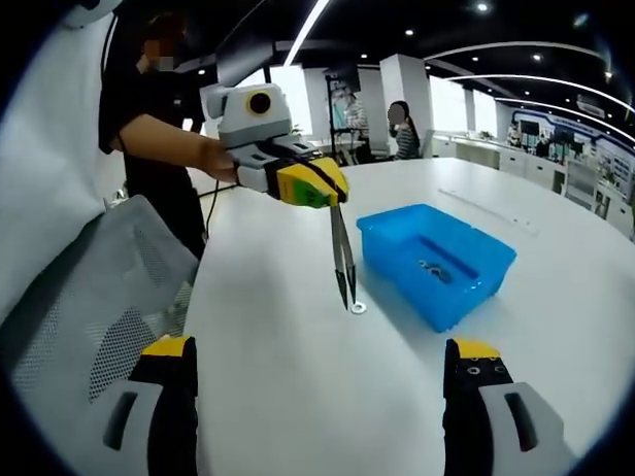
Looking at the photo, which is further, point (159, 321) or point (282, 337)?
point (159, 321)

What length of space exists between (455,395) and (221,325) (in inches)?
8.64

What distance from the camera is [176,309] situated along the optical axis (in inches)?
10.04

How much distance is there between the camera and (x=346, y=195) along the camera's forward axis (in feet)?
0.47

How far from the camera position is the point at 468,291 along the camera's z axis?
0.13 m

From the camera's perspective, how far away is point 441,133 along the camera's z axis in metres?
4.04

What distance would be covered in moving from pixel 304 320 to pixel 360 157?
8.435ft

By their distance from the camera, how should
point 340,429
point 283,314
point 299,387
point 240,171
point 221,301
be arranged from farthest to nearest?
point 221,301, point 283,314, point 240,171, point 299,387, point 340,429

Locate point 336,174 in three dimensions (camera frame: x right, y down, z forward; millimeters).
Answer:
(14, -47, 156)

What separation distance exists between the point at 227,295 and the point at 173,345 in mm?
176

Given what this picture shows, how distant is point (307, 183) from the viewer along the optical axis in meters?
0.14

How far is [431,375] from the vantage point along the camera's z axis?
0.415ft

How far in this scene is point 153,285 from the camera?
0.790 feet

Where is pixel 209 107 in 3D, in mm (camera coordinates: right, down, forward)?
(-116, -140, 182)

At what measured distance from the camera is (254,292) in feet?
0.82

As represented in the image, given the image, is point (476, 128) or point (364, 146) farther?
point (476, 128)

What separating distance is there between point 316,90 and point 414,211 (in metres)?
4.71
